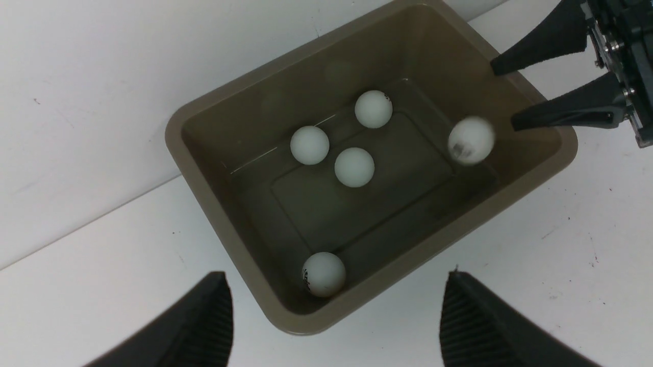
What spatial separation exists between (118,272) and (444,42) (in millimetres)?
393

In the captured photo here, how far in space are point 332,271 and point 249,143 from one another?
6.18 inches

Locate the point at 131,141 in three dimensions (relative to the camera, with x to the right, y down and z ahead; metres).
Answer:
(-0.175, -0.043, 0.411)

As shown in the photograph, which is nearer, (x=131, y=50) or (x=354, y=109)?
(x=131, y=50)

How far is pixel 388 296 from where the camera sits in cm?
42.9

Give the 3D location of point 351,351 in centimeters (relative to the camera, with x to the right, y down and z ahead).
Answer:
(2.0, 14.4, 40.9)

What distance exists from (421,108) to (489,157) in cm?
9.4

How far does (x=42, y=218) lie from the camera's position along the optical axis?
425mm

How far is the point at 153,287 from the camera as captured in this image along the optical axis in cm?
43.4

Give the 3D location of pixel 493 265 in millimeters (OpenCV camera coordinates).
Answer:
(158, 73, 443)

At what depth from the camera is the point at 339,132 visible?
50.9cm

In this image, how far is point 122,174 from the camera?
0.440m

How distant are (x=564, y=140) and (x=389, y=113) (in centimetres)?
17.0

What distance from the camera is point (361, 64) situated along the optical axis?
472 millimetres

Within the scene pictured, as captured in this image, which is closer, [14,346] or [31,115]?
[31,115]

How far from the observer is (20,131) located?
0.335 meters

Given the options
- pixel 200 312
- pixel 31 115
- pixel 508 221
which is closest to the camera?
pixel 200 312

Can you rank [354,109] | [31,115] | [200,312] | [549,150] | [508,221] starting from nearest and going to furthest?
[200,312] → [31,115] → [549,150] → [508,221] → [354,109]

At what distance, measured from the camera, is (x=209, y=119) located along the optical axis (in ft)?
1.350

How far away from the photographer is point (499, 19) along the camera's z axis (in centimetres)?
57.9

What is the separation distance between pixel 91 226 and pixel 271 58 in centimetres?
24.4

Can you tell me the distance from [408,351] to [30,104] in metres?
0.355

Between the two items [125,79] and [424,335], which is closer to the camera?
[125,79]
